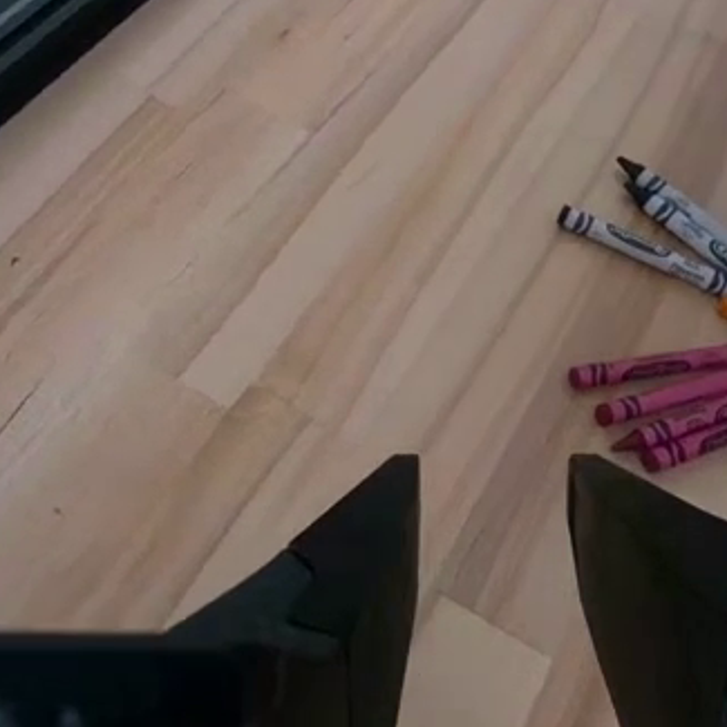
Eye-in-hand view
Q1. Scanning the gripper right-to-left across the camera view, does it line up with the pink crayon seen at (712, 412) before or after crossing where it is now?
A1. Before.

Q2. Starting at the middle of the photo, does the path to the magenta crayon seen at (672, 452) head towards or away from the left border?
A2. Away from.

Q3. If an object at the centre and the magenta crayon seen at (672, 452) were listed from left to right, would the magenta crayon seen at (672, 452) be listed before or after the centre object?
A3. After.

